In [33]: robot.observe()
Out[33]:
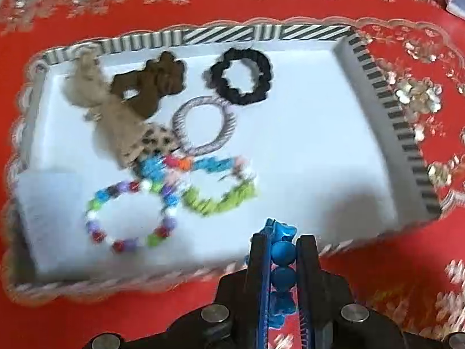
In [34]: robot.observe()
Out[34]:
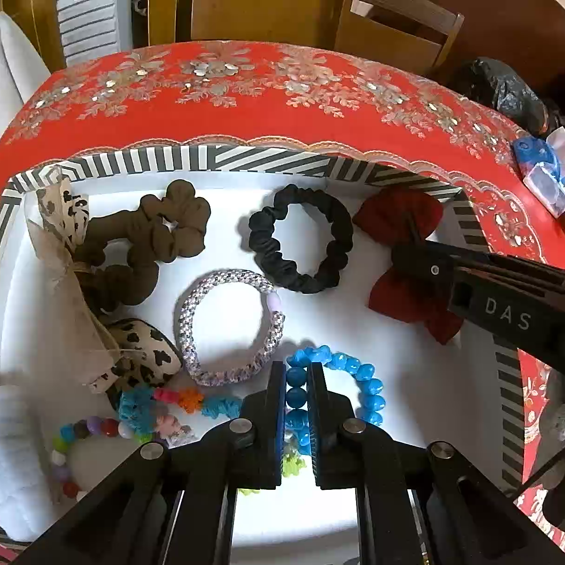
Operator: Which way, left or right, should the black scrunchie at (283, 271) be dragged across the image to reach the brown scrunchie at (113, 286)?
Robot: Left
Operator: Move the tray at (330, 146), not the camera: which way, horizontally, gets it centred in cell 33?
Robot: Left
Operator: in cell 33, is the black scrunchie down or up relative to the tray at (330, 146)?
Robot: Up
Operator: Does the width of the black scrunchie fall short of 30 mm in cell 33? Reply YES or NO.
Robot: NO
